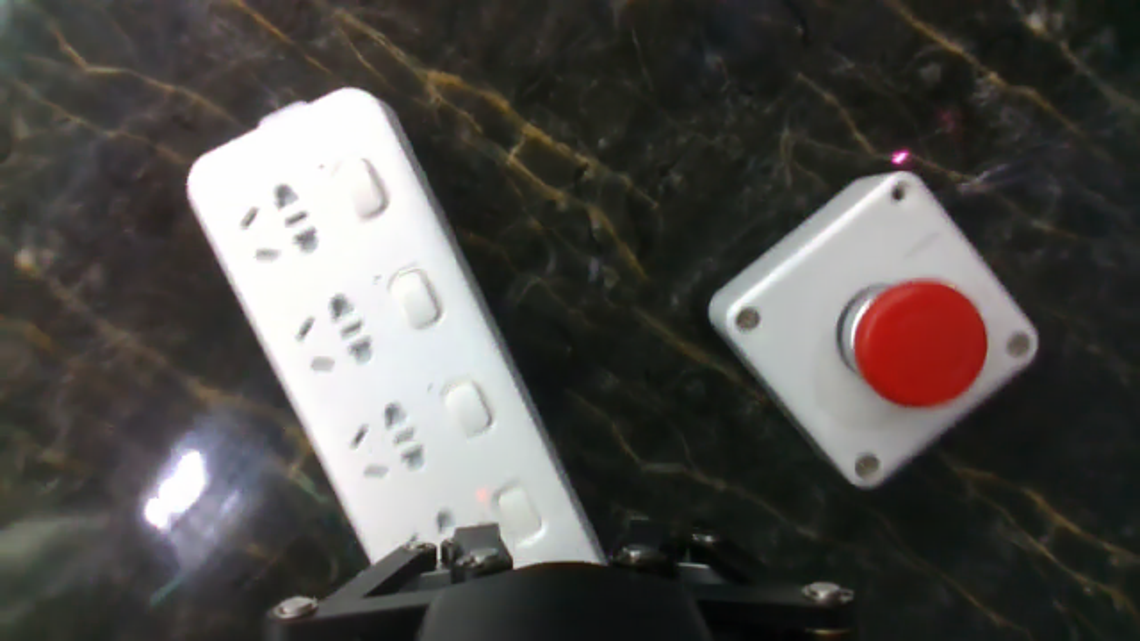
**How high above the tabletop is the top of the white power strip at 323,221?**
around 31mm

